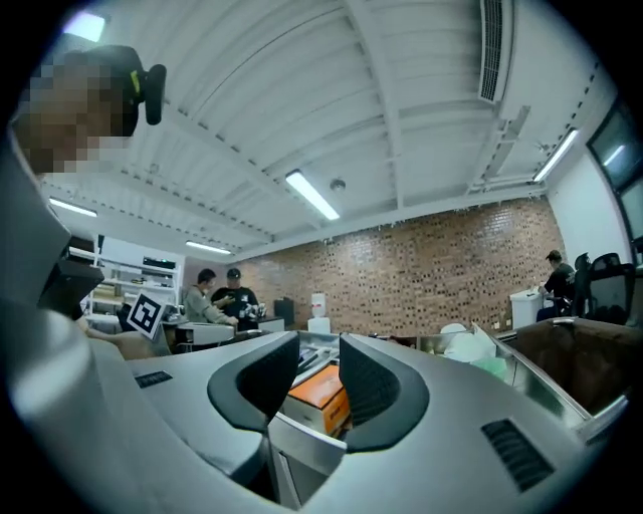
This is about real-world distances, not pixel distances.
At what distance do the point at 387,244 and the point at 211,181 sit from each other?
3.90 metres

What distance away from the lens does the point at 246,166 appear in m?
2.06

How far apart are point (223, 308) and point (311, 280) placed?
2.39m

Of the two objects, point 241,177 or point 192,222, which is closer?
point 241,177

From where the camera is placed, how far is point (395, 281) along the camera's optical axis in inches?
116.24

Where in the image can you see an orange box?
(319, 395)

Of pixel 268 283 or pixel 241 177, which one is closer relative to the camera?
pixel 241 177

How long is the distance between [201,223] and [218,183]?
206.5 centimetres

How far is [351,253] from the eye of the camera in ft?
11.64

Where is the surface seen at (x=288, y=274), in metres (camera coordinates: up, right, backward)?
(-0.466, -0.727, -4.368)

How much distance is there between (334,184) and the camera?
2.26 m

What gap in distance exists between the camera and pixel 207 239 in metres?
4.99

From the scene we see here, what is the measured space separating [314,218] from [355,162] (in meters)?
1.82

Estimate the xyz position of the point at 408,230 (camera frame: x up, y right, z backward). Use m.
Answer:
(0.618, 2.066, -2.959)

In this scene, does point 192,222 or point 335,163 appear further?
point 192,222

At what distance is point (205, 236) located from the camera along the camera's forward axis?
4.77 m

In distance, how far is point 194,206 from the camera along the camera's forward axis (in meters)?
2.98

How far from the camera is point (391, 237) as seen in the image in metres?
3.13
